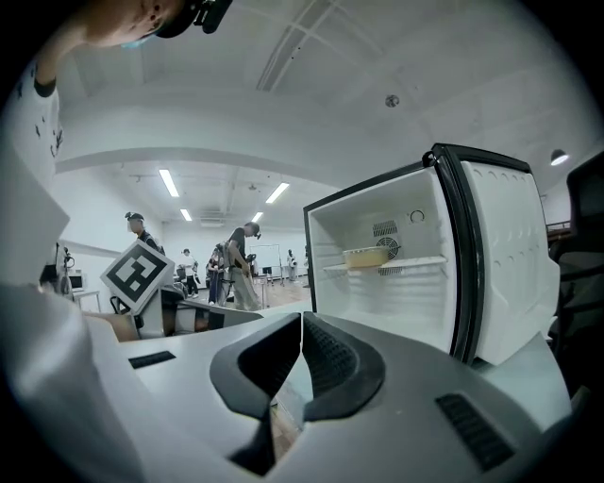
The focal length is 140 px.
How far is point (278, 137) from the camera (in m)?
1.451
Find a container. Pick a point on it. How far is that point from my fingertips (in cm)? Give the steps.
Where the fingertips would meet: at (294, 308), depth ≈ 10.7 cm
Container: at (367, 257), depth ≈ 33.4 cm
Forward = object depth - fingertip depth = 33.4 - 10.7 = 22.7 cm
Right of the fingertips ≈ 16.6 cm
Down from the fingertips ≈ -1.4 cm
Distance = √(forward² + right² + down²) = √(22.7² + 16.6² + (-1.4)²) = 28.2 cm
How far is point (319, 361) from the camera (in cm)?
7.9
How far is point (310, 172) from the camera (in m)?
1.694
